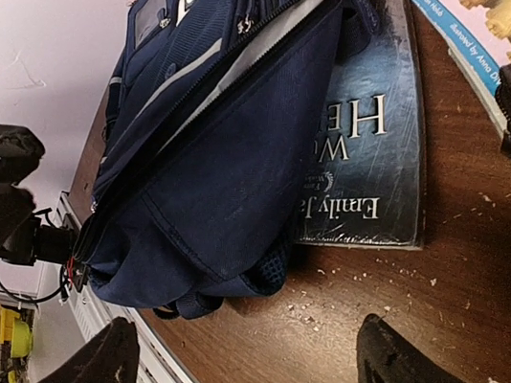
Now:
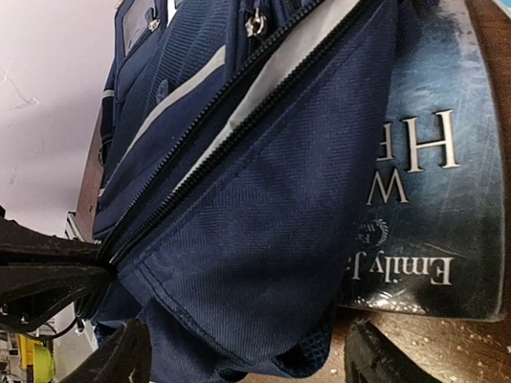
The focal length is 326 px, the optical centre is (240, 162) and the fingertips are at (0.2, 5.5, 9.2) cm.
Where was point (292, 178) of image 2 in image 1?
[258, 126]
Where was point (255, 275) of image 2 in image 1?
[231, 196]
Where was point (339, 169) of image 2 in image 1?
[291, 121]
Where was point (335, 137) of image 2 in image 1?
[288, 100]
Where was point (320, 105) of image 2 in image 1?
[279, 79]
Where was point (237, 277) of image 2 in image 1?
[218, 198]
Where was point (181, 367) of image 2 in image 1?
[169, 278]
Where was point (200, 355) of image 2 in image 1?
[185, 268]
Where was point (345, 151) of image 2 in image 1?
[295, 109]
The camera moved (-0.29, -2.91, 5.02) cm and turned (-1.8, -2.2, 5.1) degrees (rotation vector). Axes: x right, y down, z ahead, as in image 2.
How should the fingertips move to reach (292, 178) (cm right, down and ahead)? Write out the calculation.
In image 1: (258, 126)
Lens distortion: small
Without the rotation = (258, 126) rotated by (1.8, 2.2, -5.1) degrees = (267, 113)
Parallax in y = 113 − 178 = -65 px
Pixels from centre = 113 − 162 = -49 px
Depth = (focal length × move down − pixels from centre × move ahead) ÷ parallax = (326 × (-2.91) − (-49) × 5.02) ÷ (-65) = (-948.66 − (-245.98)) ÷ (-65) = -702.68 ÷ (-65) = 10.8 cm
Right of the camera = (x − centre x) × depth ÷ focal length = (292 − 240) × 10.8 ÷ 326 = 1.7 cm
Down from the camera = (y − centre y) × depth ÷ focal length = (178 − 162) × 10.8 ÷ 326 = 0.5 cm
Offset = (right, down, depth) − fingertips = (1.7, 0.5, 10.8) − (0.2, 5.5, 9.2) = (1.5, -5.0, 1.6) cm
Is that point where the fingertips would close? no
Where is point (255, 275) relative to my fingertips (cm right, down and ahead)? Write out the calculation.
In image 1: (231, 196)
Lens distortion: small
Without the rotation = (231, 196) rotated by (1.8, 2.2, -5.1) degrees = (246, 186)
Parallax in y = 186 − 275 = -89 px
Pixels from centre = 186 − 162 = 24 px
Depth = (focal length × move down − pixels from centre × move ahead) ÷ parallax = (326 × (-2.91) − 24 × 5.02) ÷ (-89) = (-948.66 − 120.48) ÷ (-89) = -1069.14 ÷ (-89) = 12.0 cm
Right of the camera = (x − centre x) × depth ÷ focal length = (255 − 240) × 12.0 ÷ 326 = 0.6 cm
Down from the camera = (y − centre y) × depth ÷ focal length = (275 − 162) × 12.0 ÷ 326 = 4.2 cm
Offset = (right, down, depth) − fingertips = (0.6, 4.2, 12.0) − (0.2, 5.5, 9.2) = (0.4, -1.3, 2.8) cm
Is that point where the fingertips would close? no
